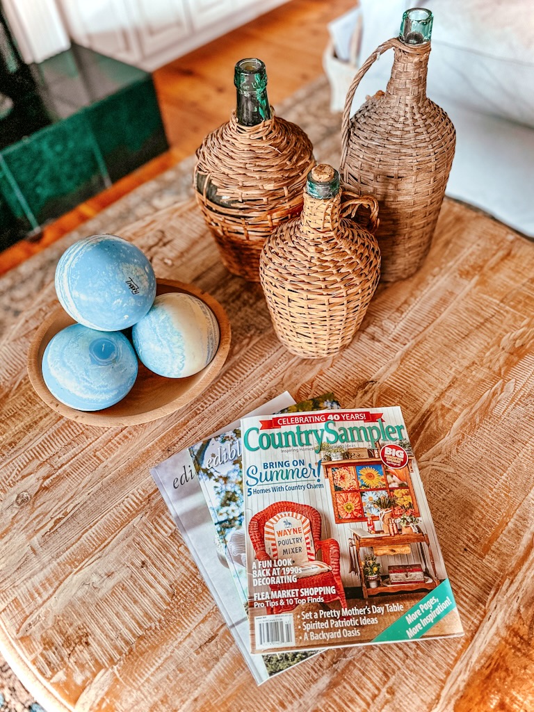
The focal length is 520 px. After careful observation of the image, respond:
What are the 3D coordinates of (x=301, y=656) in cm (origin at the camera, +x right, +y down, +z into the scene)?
(4, 31, 54)

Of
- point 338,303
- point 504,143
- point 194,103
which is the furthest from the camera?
point 194,103

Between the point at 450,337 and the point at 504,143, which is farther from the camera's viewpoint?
the point at 504,143

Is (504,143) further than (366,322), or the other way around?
(504,143)

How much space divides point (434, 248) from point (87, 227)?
1190mm

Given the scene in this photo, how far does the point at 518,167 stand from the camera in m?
1.21

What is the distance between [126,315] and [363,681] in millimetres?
504

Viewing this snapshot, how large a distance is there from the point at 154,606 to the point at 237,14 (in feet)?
9.09

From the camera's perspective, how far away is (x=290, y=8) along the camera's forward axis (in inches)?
108

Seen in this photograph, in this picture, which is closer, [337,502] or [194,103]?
[337,502]

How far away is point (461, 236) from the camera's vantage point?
947 millimetres

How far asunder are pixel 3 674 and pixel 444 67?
5.17 ft

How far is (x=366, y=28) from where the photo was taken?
140 centimetres

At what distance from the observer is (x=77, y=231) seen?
1.70 metres

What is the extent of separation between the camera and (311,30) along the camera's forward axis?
257 centimetres

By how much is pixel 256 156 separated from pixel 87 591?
0.59m

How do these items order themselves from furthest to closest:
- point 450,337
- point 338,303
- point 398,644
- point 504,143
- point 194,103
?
1. point 194,103
2. point 504,143
3. point 450,337
4. point 338,303
5. point 398,644

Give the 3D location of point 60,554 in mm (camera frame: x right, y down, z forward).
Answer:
(-255, 244, 638)

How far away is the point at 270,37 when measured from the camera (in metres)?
2.54

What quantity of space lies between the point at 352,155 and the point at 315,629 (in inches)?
23.6

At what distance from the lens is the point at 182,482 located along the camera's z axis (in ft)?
2.23

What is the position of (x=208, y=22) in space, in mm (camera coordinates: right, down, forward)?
(-274, -1554, 2414)

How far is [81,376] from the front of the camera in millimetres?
661
